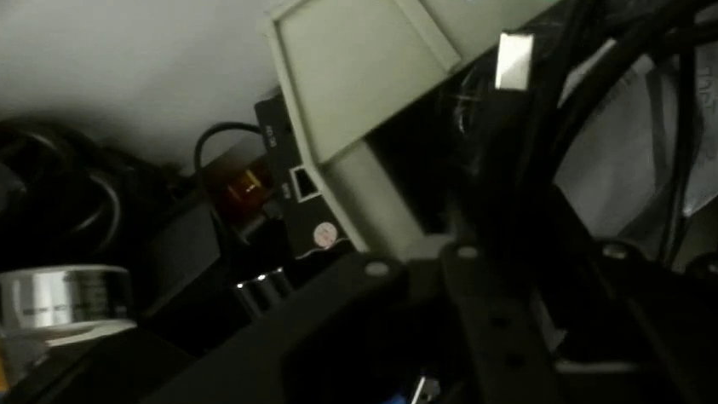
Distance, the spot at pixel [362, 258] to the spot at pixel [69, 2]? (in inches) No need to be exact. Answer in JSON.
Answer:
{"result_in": 6}
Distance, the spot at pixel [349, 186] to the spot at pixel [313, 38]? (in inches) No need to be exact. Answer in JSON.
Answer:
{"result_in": 2}
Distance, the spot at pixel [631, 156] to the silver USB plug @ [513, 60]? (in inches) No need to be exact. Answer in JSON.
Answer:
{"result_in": 8}
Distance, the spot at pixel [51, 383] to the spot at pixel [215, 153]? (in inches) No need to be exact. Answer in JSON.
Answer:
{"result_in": 5}
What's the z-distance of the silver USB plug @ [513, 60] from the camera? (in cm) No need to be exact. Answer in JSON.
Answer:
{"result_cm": 15}
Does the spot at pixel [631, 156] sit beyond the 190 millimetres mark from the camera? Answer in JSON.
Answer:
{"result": true}
